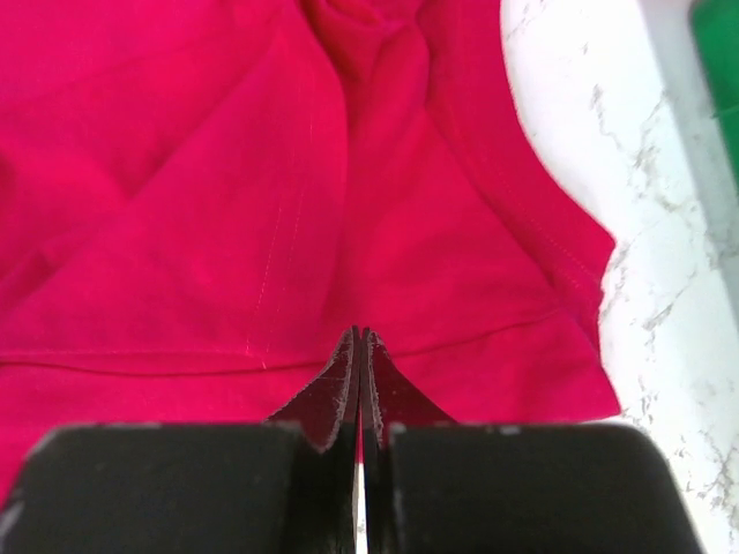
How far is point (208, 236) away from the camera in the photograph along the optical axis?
17.4 cm

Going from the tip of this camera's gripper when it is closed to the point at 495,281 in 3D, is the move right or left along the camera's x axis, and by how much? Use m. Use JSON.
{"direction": "right", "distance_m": 0.057}

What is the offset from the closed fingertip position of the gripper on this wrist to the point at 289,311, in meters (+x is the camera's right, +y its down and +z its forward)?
(-0.029, -0.008, 0.029)

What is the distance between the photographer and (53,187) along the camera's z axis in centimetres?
17.3

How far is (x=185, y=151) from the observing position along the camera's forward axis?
6.90 inches

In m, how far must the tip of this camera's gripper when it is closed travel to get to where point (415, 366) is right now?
0.052

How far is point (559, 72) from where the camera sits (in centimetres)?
19.4

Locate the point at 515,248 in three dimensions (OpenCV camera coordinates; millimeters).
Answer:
(63, -13, 192)

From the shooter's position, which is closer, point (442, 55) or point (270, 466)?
point (270, 466)

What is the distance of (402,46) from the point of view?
0.580 feet

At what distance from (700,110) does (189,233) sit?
0.226m

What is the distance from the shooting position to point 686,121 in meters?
0.199

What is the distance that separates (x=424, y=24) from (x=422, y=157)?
0.172ft

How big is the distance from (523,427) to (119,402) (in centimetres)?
18.6

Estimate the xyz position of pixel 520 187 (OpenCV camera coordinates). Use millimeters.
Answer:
(65, -38, 191)

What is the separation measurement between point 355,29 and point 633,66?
0.123 metres

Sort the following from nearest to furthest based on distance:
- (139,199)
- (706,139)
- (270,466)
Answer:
1. (270,466)
2. (139,199)
3. (706,139)

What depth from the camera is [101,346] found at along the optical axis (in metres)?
0.171

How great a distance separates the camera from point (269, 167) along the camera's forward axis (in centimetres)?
17.6

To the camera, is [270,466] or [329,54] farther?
[329,54]

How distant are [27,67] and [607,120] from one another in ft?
0.783

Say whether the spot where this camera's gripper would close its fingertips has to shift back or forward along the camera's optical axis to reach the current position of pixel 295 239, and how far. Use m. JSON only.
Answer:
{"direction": "forward", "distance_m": 0.029}

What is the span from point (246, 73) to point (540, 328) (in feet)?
0.525

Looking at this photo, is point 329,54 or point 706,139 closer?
point 329,54

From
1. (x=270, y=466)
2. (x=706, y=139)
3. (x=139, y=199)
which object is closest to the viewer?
(x=270, y=466)

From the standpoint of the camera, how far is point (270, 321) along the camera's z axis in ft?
0.581

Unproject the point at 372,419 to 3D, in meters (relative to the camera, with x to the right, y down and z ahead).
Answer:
(0.001, 0.025, 0.079)
